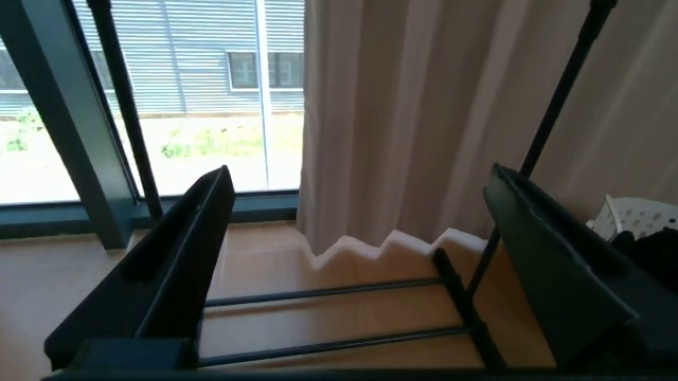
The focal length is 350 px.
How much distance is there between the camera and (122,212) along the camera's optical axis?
1.09 m

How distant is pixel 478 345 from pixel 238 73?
100.2cm

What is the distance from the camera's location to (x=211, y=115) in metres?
1.07

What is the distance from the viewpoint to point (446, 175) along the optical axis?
1021mm

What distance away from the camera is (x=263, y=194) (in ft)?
4.16

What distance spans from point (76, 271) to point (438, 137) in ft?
3.66

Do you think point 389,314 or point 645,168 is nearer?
point 389,314

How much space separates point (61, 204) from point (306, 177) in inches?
32.93

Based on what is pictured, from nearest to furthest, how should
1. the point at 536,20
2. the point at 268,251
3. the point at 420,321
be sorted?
the point at 536,20 → the point at 420,321 → the point at 268,251

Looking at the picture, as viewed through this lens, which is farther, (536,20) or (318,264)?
(318,264)

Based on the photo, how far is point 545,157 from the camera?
1.07 m

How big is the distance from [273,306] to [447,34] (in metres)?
0.83

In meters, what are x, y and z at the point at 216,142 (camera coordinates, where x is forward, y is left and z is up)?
(1.130, 0.389, 0.156)

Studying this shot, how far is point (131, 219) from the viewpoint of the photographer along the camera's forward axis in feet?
3.74

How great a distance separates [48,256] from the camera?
1057 mm

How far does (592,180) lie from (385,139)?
76.6cm

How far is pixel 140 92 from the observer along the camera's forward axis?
1.00m

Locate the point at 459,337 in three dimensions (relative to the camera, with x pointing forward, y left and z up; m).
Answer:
(0.939, -0.332, -0.398)

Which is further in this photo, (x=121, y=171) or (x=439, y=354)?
(x=121, y=171)

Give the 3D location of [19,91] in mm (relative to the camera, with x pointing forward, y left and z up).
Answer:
(925, 844, 263)

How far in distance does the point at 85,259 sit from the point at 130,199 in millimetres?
223

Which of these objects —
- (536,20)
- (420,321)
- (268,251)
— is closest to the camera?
(536,20)

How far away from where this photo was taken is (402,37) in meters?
0.76
